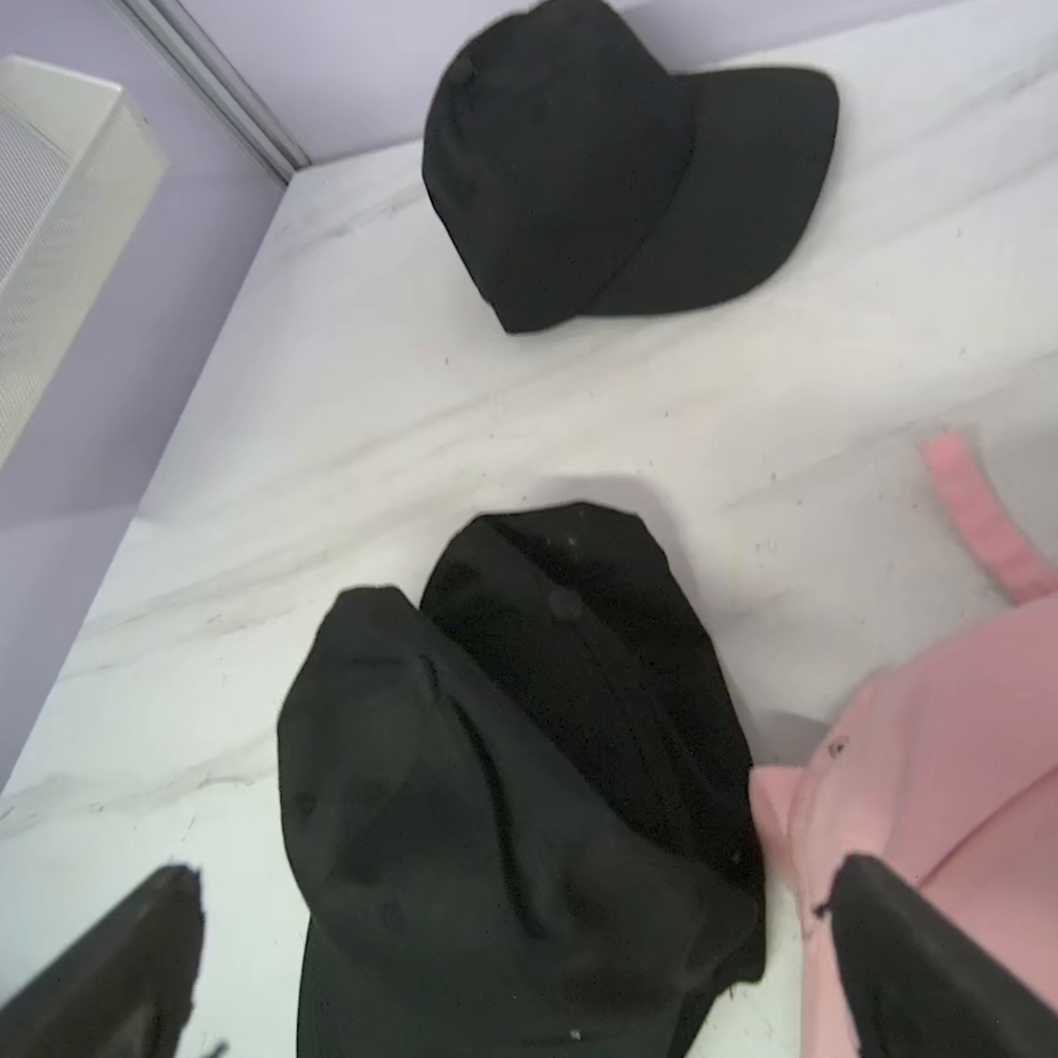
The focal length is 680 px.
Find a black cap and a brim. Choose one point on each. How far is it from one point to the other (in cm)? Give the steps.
Black cap: at (623, 185), depth ≈ 39.6 cm
Brim: at (724, 239), depth ≈ 39.1 cm
Difference across the image ≈ 6.5 cm
Depth difference = 39.6 - 39.1 = 0.5 cm
Straight-line distance = sqrt(difference across the image^2 + depth difference^2) = sqrt(6.5^2 + 0.5^2) = 6.5 cm
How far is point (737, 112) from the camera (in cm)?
41.7
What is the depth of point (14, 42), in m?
0.54
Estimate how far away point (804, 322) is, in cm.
36.0
